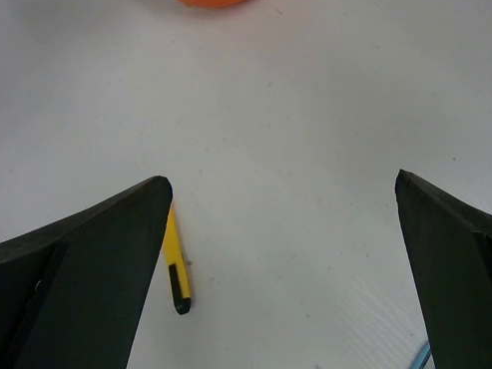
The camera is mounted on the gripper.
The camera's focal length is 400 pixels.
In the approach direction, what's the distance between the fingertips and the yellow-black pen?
about 27 millimeters
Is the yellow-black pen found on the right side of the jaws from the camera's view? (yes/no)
no
